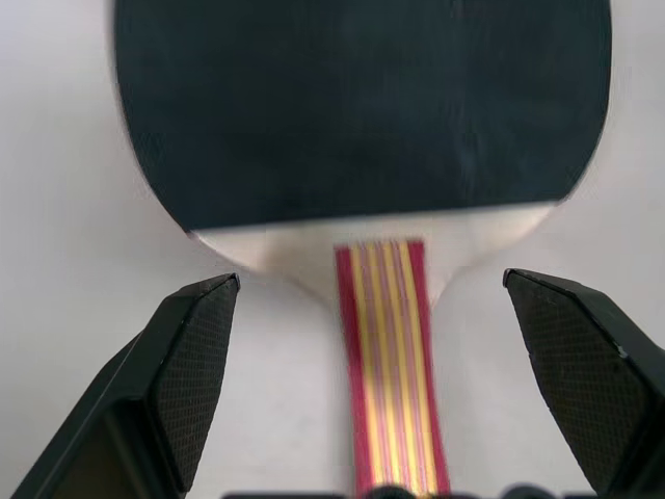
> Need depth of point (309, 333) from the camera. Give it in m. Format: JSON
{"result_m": 0.144}
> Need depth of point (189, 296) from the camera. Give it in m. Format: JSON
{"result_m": 0.079}
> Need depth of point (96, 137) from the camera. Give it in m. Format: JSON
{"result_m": 0.139}
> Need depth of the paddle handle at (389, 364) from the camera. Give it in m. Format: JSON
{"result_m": 0.124}
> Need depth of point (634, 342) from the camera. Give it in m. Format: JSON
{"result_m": 0.066}
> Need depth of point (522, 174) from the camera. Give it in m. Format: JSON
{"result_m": 0.148}
